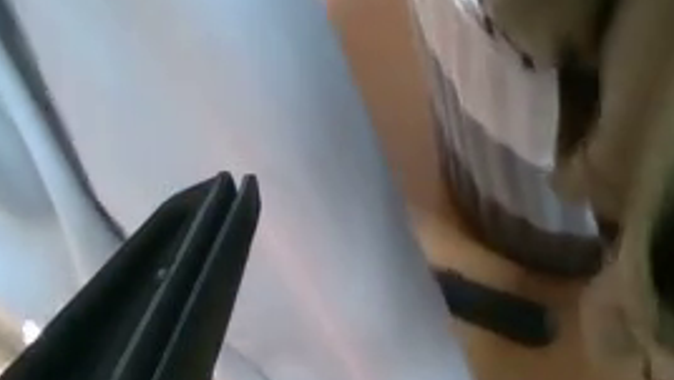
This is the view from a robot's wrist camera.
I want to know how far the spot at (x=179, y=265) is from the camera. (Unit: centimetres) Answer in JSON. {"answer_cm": 15.9}
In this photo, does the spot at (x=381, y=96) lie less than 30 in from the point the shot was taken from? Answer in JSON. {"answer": false}
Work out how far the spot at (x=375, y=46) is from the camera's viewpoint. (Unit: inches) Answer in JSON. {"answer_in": 42.6}
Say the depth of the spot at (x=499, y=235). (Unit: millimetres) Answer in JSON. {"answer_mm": 843}
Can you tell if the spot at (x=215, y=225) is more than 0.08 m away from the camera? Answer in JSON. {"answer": true}
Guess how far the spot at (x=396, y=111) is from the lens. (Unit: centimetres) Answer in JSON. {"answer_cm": 102.3}
